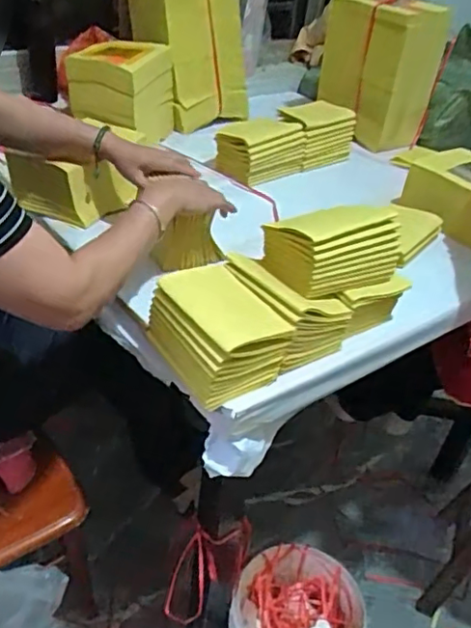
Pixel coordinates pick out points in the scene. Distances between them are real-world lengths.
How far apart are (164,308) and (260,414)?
18.6cm

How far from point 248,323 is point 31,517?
23.31 inches

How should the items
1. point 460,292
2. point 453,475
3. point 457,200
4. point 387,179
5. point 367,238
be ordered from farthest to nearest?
point 453,475
point 387,179
point 460,292
point 457,200
point 367,238

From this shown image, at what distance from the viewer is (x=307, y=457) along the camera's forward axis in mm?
1630

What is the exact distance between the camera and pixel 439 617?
1.38m

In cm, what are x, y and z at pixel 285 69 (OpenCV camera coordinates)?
(13.5, -66.7, 162.2)

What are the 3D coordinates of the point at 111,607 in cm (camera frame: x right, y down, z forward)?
(-27.2, 64.1, 129.6)

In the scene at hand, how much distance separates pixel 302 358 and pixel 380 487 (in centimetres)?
93.7

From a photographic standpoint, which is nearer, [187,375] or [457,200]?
[187,375]

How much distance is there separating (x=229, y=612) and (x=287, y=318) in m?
0.67

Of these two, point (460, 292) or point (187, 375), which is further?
point (460, 292)

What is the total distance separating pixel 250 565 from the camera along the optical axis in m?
1.19

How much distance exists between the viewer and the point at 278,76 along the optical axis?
5.395 ft

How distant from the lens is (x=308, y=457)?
5.346 feet

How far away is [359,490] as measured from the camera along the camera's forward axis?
5.219ft

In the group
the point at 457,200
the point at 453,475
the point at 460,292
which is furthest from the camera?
the point at 453,475

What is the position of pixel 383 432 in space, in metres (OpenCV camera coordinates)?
(0.386, 0.310, 1.579)

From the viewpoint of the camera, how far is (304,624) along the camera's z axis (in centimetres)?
116.6

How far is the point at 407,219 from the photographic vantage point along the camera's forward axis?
1094mm

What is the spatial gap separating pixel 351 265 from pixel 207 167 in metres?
0.55

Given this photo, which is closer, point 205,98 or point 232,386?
point 232,386

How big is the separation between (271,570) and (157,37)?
1229 mm

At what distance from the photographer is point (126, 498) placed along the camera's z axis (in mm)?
1602
